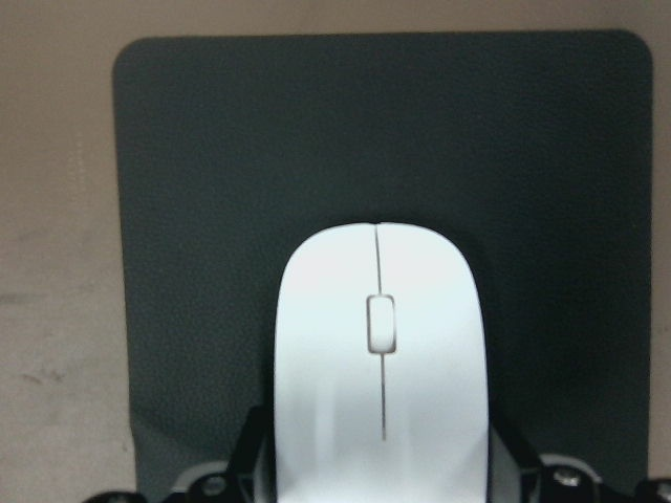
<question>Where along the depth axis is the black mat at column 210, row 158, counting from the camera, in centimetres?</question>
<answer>14.8 cm</answer>
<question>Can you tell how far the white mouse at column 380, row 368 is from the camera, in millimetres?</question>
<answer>130 mm</answer>
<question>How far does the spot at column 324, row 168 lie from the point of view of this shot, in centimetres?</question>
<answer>15.0 cm</answer>
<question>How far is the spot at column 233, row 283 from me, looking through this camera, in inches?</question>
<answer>5.9 in</answer>
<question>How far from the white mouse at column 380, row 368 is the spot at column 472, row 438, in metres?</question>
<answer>0.032 m</answer>
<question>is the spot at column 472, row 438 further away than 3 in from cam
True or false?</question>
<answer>true</answer>
